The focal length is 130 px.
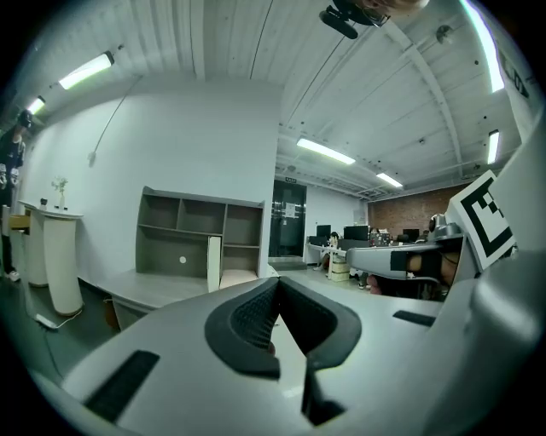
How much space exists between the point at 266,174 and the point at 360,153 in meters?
2.638

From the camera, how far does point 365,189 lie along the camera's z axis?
13.179 feet

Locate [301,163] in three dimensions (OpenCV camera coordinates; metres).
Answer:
(0.622, -1.246, 2.864)

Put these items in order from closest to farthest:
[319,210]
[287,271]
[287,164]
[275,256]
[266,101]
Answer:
[266,101] < [287,164] < [287,271] < [275,256] < [319,210]

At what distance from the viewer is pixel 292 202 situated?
13.338 ft

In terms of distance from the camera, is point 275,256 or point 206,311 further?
point 275,256

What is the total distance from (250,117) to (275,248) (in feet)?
11.081

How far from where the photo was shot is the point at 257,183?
102.1 cm

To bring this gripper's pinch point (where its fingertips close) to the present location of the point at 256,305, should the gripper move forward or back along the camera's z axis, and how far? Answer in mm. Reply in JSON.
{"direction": "back", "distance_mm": 35}

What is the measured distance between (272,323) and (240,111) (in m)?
1.470

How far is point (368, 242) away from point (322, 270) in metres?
1.883

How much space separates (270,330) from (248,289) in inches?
1.77

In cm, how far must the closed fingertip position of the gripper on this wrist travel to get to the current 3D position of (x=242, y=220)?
88.9

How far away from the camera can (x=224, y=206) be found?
897 millimetres

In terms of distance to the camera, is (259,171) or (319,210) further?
(319,210)

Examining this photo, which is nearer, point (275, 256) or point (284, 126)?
point (284, 126)

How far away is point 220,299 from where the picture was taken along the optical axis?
0.069m

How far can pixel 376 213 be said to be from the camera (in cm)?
452.1

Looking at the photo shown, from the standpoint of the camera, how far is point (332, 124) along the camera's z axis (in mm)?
1788

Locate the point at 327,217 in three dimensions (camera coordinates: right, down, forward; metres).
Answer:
(1.789, 0.051, 4.248)

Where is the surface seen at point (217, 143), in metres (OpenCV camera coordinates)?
(-0.471, -0.603, 0.935)

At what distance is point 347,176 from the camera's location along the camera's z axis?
3402 millimetres

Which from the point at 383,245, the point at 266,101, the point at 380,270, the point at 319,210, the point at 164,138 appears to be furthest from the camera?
the point at 319,210

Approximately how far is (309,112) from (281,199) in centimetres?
260.5

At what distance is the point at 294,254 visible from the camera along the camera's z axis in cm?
395.2

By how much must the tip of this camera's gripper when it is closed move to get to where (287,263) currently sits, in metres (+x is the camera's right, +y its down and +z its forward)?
(0.341, 1.324, 3.480)

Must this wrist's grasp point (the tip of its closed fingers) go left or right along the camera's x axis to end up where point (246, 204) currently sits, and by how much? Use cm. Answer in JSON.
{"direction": "left", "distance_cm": 20.0}
